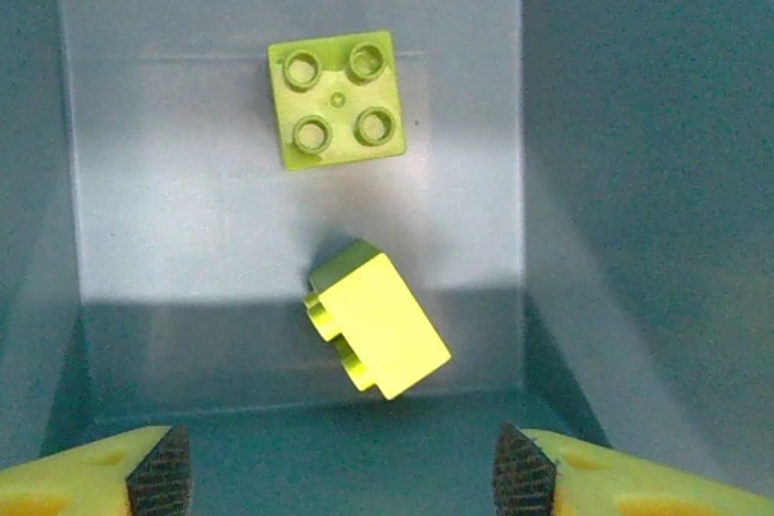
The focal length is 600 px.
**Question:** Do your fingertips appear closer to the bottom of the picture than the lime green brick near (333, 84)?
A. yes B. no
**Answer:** A

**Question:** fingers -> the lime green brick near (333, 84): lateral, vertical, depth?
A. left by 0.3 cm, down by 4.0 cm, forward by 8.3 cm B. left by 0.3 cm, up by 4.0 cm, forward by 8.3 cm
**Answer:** B

